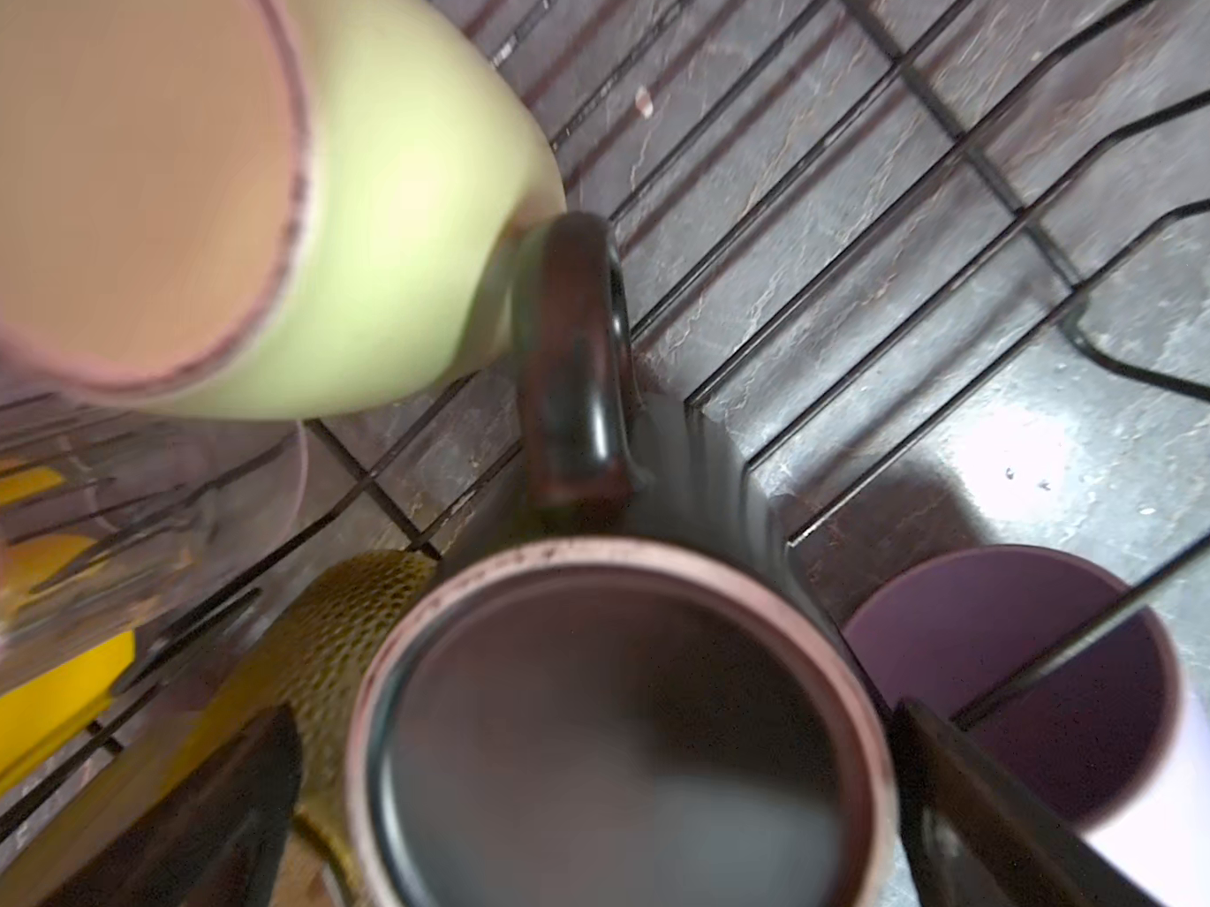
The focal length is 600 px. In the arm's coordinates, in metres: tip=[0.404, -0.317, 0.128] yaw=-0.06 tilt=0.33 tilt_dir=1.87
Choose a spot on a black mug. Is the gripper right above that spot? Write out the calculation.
Black mug: at (623, 742)
Spot straight below the gripper: (592, 732)
Error right in the picture ~ 0.005 m
Error up in the picture ~ 0.005 m
Picture right, in the arm's axes = (cos(yaw), sin(yaw)) = (cos(-0.06), sin(-0.06)) = (0.998, -0.060)
Picture up, in the arm's axes = (-sin(yaw), cos(yaw)) = (0.060, 0.998)
Move = error right * picture right + error up * picture up = 0.005 * (0.998, -0.060) + 0.005 * (0.060, 0.998) = (0.005, 0.005) m
Goal = tip + move = (0.404, -0.317) + (0.005, 0.005) = (0.409, -0.312) m
Length of the move = sqrt(0.005**2 + 0.005**2) = 0.007 m
Lined up (within 0.02 m)? 0.007 < 0.02, so yes
